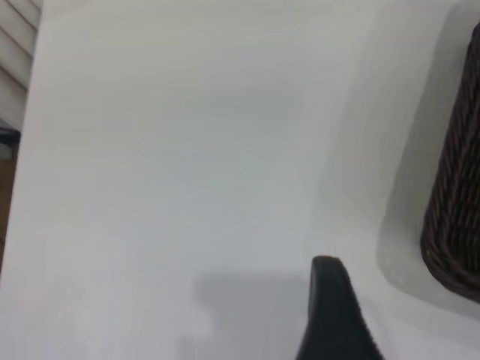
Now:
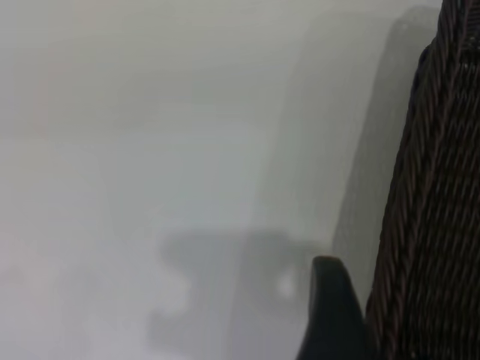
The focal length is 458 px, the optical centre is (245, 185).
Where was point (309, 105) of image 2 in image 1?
[382, 68]
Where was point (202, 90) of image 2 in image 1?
[293, 55]
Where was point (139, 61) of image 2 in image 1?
[242, 32]
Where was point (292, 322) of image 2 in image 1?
[362, 241]
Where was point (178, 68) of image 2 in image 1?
[274, 38]
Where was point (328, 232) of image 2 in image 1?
[395, 170]
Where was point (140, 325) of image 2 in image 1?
[237, 236]
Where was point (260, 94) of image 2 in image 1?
[341, 59]
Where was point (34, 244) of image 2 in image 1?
[157, 170]
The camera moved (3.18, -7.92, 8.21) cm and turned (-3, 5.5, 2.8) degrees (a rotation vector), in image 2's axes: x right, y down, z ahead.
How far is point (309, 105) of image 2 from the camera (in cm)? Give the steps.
In image 1: (382, 68)
Lens distortion: small
With the camera's turn undone = (382, 68) rotated by (3, -5.5, -2.8) degrees = (331, 40)
Shift in y = 40 - 105 = -65 px
Pixels from centre = 40 - 185 = -145 px
Depth = (focal length × move down - pixels from centre × move ahead) / shift = (458 × (-7.92) - (-145) × 8.21) / (-65) = (-3627.36 - (-1190.45)) / (-65) = -2436.91 / (-65) = 37.5 cm
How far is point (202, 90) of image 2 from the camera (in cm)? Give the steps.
In image 1: (293, 55)
Lens distortion: small
With the camera's turn undone = (293, 55) rotated by (3, -5.5, -2.8) degrees = (242, 28)
Shift in y = 28 - 90 = -62 px
Pixels from centre = 28 - 185 = -157 px
Depth = (focal length × move down - pixels from centre × move ahead) / shift = (458 × (-7.92) - (-157) × 8.21) / (-62) = (-3627.36 - (-1288.97)) / (-62) = -2338.39 / (-62) = 37.7 cm
